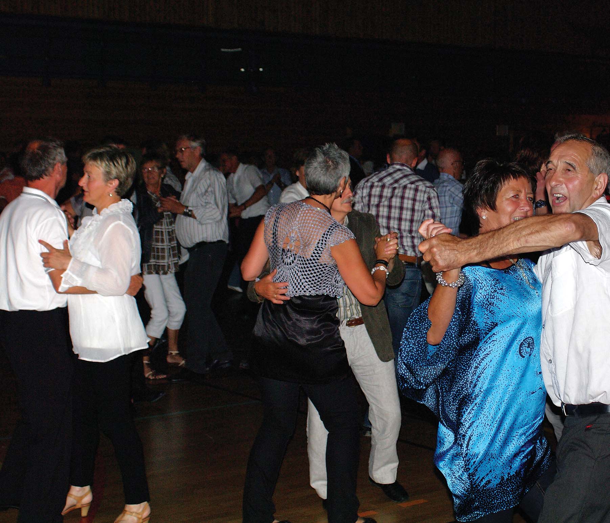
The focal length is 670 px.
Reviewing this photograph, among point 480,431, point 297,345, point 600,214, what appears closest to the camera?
point 600,214

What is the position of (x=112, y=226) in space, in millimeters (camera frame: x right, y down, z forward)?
(-835, -152, 2895)

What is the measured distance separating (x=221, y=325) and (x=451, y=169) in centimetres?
319

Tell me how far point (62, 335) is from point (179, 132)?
36.1ft

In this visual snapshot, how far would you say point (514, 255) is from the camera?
2344 millimetres

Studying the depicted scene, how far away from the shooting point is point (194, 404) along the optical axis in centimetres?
477

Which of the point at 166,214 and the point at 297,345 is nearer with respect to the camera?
the point at 297,345

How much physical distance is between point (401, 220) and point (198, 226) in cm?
163

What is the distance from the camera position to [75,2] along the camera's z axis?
12039 mm

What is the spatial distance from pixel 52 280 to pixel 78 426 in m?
0.75

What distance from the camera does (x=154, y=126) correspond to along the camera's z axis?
1325 centimetres

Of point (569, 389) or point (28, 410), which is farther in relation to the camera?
point (28, 410)

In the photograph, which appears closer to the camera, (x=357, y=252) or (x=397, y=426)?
(x=357, y=252)

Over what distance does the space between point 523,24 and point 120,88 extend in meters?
9.87

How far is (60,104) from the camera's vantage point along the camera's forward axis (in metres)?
12.4

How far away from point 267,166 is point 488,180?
966cm

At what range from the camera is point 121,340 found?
2885 millimetres

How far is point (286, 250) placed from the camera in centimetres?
273

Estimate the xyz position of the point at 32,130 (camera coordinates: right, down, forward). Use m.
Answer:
(-5.01, -2.40, 12.25)

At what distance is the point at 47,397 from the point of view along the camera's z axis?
2795 mm

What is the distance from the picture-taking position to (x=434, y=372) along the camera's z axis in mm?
2301

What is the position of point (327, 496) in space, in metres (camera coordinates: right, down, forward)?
(0.09, 0.98, 2.78)

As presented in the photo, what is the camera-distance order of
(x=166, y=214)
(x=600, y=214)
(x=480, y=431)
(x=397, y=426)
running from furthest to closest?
(x=166, y=214), (x=397, y=426), (x=480, y=431), (x=600, y=214)
